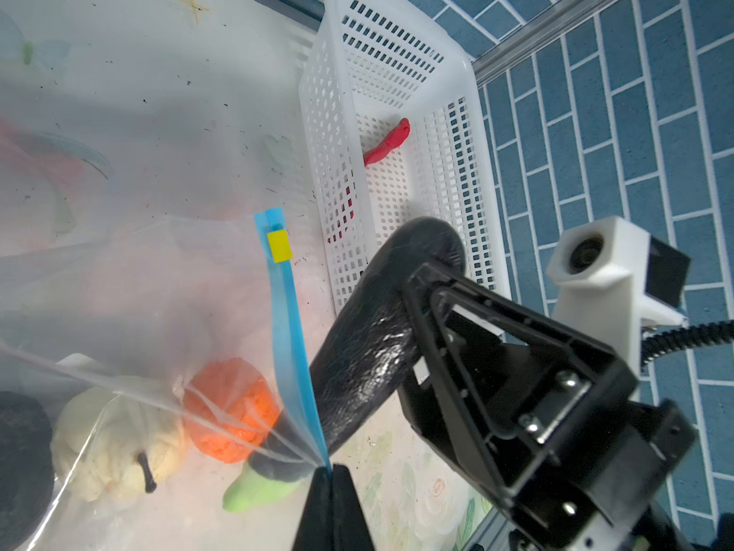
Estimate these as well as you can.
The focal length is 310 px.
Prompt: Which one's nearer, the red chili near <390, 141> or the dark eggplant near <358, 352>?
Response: The dark eggplant

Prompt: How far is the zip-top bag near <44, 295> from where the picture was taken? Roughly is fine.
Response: ~0.18 m

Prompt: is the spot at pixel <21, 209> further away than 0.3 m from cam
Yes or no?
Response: No

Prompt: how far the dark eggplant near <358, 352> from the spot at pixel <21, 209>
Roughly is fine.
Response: ~0.24 m

